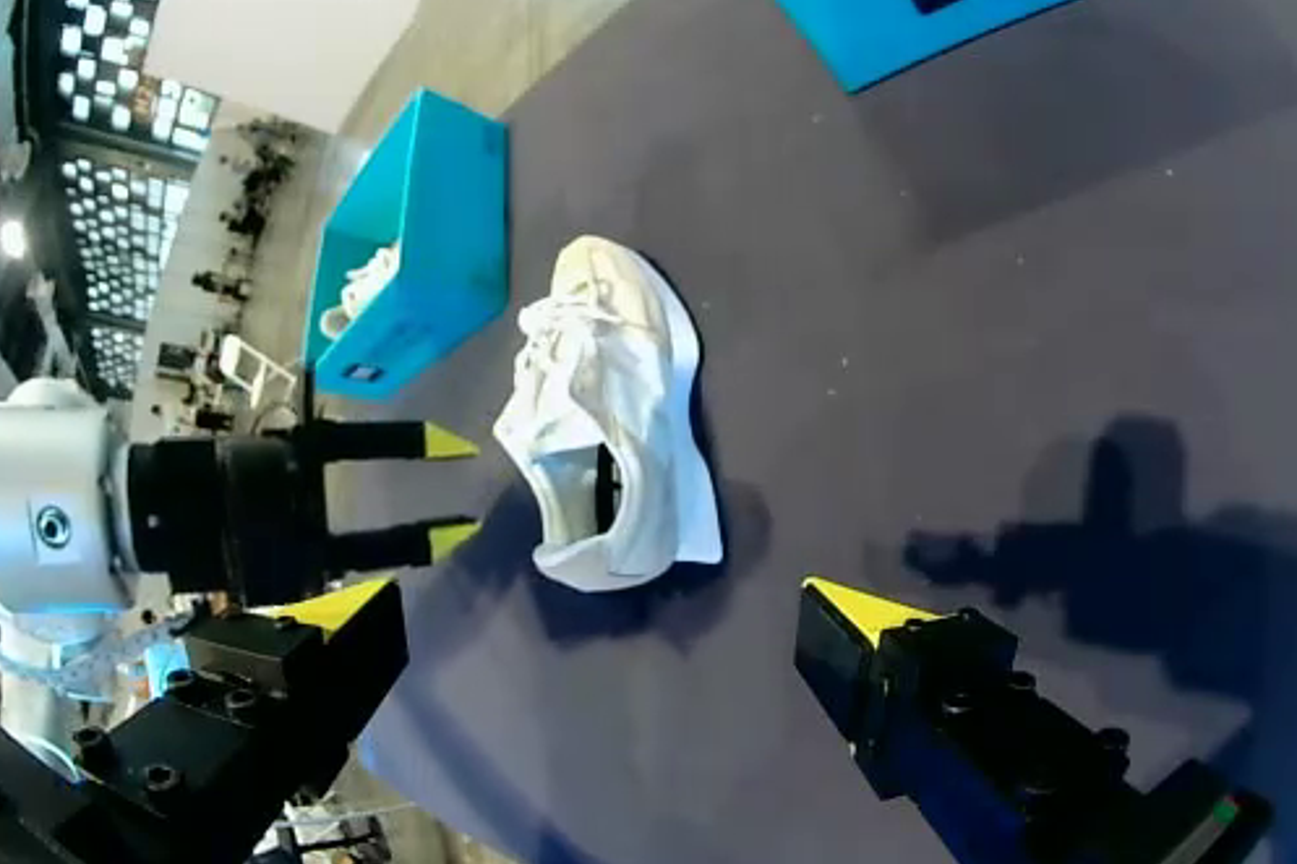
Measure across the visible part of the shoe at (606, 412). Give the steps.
Physical size ≈ 14.0 cm
Edge pixels: (493, 426), (690, 403)
Size in pixels = √((690 - 493)² + (426 - 403)²) = 198 px
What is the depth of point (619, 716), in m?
0.395
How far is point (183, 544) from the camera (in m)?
0.177
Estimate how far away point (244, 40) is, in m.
4.030
